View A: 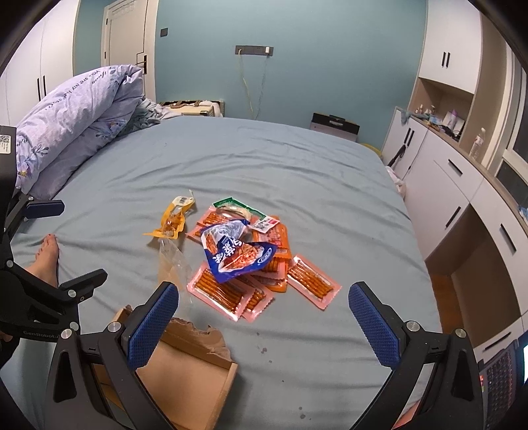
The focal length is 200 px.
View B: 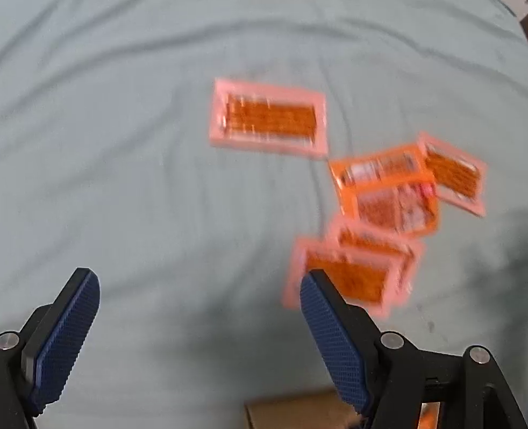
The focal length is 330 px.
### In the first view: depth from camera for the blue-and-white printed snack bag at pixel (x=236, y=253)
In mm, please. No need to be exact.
386mm.

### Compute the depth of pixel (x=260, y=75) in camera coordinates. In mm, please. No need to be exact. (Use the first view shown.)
1776mm.

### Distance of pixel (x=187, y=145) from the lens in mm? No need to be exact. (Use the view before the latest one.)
809mm.

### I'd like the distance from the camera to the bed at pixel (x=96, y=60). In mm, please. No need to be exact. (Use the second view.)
280mm.

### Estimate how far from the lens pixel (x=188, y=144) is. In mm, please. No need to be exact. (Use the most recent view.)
289mm.

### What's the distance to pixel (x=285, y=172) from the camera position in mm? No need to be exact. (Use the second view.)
304mm.

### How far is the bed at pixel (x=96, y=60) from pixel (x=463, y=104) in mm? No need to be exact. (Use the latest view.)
424mm.

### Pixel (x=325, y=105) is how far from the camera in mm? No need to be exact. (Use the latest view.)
317mm.

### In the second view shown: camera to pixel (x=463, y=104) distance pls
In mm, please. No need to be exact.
346mm.

